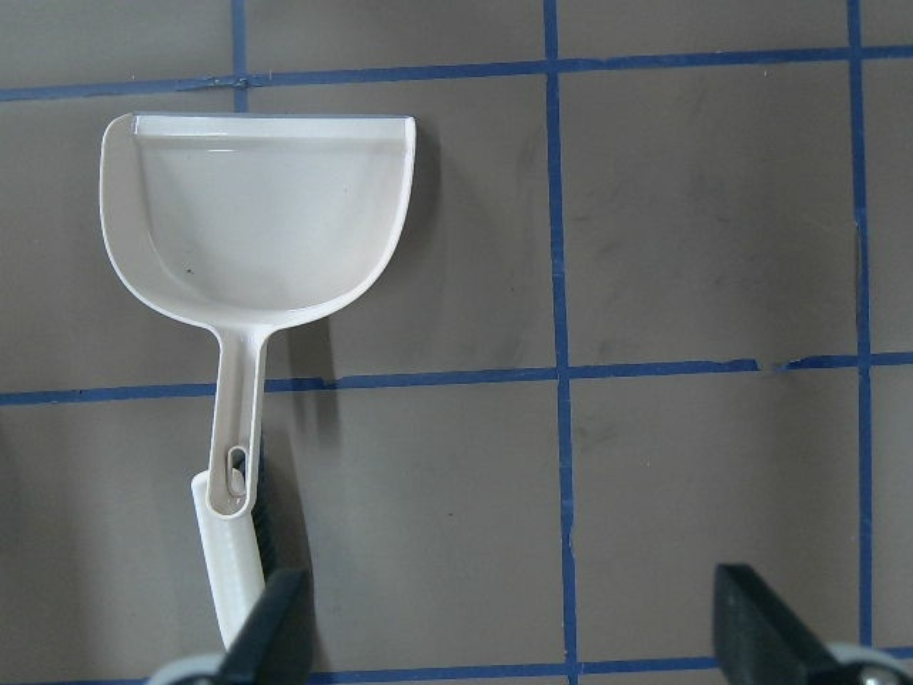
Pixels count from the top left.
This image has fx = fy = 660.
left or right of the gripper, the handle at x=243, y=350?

left

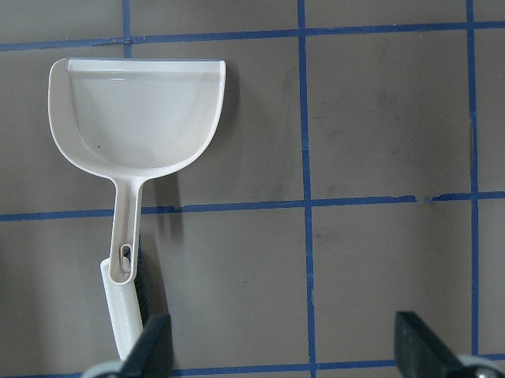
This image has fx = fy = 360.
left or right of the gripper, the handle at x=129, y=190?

left

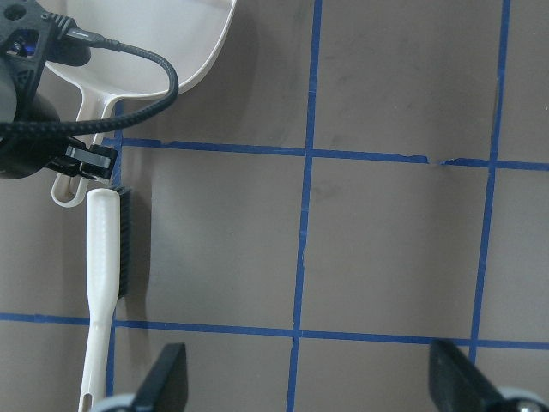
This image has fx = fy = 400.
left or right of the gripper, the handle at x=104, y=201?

left

